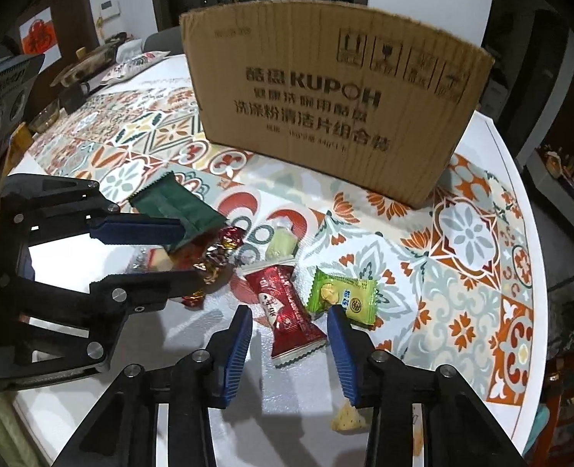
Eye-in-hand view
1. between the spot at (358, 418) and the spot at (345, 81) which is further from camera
The spot at (345, 81).
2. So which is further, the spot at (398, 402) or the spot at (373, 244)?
The spot at (373, 244).
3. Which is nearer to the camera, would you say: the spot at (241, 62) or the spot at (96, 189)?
The spot at (96, 189).
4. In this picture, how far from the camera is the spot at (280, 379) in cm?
12.4 centimetres.
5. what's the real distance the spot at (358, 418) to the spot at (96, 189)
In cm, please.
19.8 centimetres.
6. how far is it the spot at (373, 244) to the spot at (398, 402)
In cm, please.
13.5 centimetres.
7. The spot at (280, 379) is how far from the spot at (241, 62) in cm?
22.2 centimetres.
